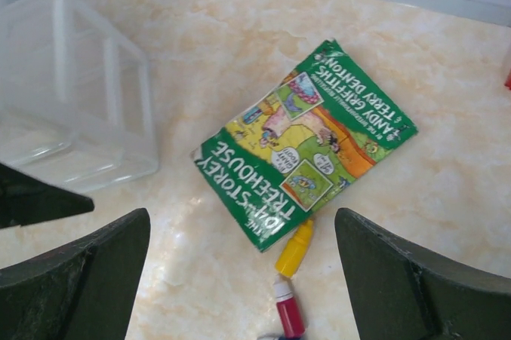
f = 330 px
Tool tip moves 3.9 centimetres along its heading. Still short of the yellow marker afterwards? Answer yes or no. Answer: Yes.
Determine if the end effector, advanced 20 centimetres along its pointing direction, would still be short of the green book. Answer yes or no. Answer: No.
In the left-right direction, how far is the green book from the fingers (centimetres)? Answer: 4.2 centimetres to the right.
